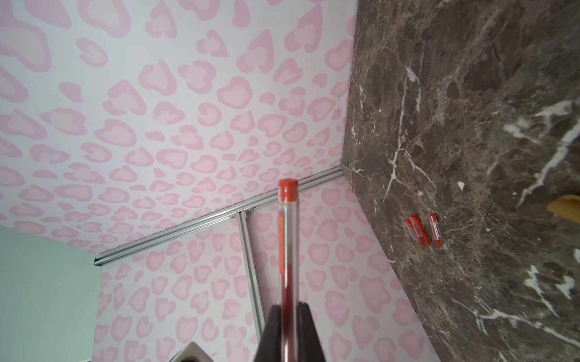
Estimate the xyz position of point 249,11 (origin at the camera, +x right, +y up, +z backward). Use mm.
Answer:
(-65, 258, -335)

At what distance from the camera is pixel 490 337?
11.07 inches

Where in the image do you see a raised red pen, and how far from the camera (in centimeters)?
(288, 239), 8.6 centimeters

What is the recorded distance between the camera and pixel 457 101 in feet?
0.726

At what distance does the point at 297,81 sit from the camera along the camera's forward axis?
45.7 centimetres

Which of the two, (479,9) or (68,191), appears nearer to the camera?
(479,9)

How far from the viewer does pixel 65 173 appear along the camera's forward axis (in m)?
0.480

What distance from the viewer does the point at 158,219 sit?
2.377 ft

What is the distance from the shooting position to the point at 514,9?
0.154 metres

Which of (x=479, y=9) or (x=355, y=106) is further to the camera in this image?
(x=355, y=106)

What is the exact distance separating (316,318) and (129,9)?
0.743 m

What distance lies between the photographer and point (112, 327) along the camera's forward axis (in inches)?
26.62

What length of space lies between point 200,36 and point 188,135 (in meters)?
0.212

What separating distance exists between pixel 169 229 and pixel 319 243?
56.4 centimetres

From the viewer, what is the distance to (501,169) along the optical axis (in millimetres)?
200

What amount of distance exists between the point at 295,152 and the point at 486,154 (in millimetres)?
471

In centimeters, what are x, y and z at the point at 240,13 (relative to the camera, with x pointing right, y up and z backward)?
(-8.1, 25.4, -33.3)

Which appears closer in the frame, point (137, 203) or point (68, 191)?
point (68, 191)
